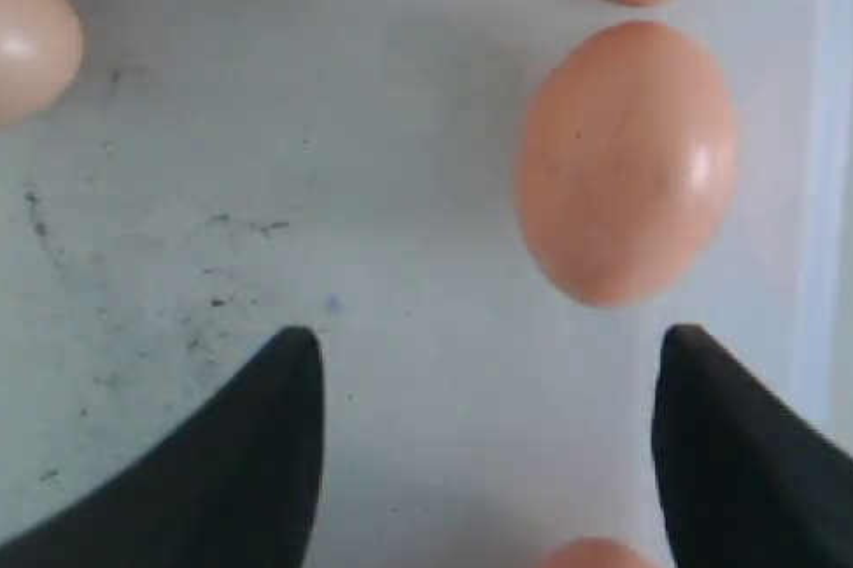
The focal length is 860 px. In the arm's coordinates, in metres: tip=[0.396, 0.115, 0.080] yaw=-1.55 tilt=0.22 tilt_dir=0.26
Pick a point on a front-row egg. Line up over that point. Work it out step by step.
Front-row egg: at (11, 35)
Where the gripper would land: (505, 254)
Error right in the image: about -0.090 m
Error up in the image: about 0.046 m
Image right, in the arm's axes = (cos(yaw), sin(yaw)) = (cos(-1.55), sin(-1.55)) = (0.021, -1.000)
Image up, in the arm's axes = (-sin(yaw), cos(yaw)) = (1.000, 0.021)
Move = error right * image right + error up * image up = -0.090 * (0.021, -1.000) + 0.046 * (1.000, 0.021) = (0.044, 0.091) m
Target = tip + move = (0.396, 0.115) + (0.044, 0.091) = (0.440, 0.206) m
Distance to move = sqrt(0.044^2 + 0.091^2) = 0.101 m
Lined up to begin with (within 0.02 m)? 0.101 >= 0.02, so no
